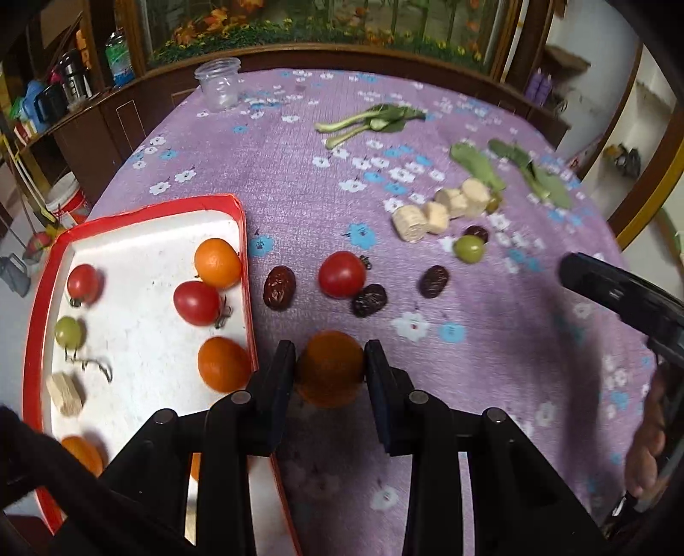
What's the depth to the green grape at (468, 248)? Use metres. Approx. 0.201 metres.
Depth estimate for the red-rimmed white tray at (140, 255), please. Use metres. Approx. 0.186 metres.
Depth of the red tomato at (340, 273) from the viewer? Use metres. Approx. 0.171 metres.
